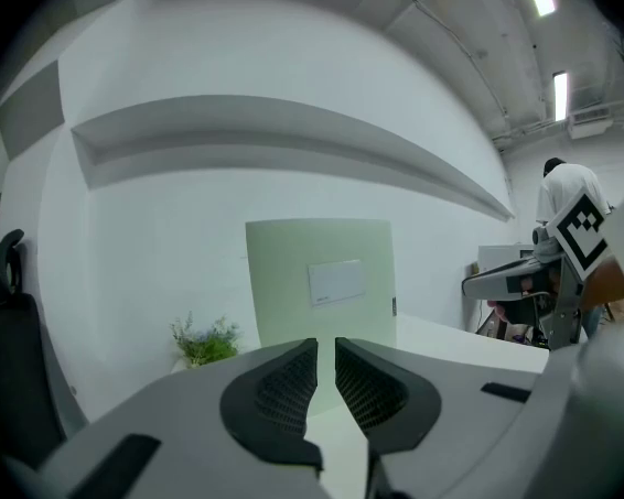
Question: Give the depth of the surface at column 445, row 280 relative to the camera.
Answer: 88.4 cm

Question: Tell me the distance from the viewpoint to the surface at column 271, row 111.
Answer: 43.5 cm

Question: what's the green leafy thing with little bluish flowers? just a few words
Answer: a small plant

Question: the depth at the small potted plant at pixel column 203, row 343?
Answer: 34.4 cm

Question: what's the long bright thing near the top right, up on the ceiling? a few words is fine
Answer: a ceiling light

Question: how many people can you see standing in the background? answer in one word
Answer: one

